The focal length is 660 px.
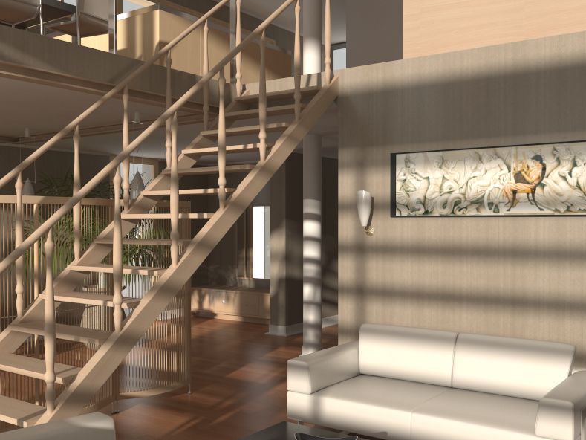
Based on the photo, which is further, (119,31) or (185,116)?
(119,31)

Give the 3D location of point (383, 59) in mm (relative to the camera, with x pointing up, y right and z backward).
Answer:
(2233, 1260, -9188)

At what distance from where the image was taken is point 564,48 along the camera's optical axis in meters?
4.33

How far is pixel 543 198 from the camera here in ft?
14.4

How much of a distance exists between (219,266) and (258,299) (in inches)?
56.1

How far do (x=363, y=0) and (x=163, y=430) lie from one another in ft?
22.6

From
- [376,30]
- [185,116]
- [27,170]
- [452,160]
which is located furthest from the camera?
[376,30]

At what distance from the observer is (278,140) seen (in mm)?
4774

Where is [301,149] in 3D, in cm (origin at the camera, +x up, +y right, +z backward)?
(91, 12, -855)

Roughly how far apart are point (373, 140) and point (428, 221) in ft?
2.59

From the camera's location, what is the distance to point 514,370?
4.02 m

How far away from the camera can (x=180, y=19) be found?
6.81 m

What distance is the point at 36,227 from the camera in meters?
4.35

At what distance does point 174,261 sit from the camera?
3.90m

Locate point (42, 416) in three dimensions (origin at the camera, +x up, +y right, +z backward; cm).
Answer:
(-96, -123, -322)

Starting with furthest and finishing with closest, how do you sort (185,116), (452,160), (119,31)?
1. (119,31)
2. (185,116)
3. (452,160)

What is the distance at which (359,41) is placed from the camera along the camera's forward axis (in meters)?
9.41

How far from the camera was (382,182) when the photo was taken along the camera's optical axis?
5113 mm

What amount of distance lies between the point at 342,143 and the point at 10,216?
182 inches

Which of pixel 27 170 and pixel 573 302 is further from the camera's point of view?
pixel 27 170

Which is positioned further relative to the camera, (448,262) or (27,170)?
(27,170)

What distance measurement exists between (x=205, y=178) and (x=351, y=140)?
5.70 metres

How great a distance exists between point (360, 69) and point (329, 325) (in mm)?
4812
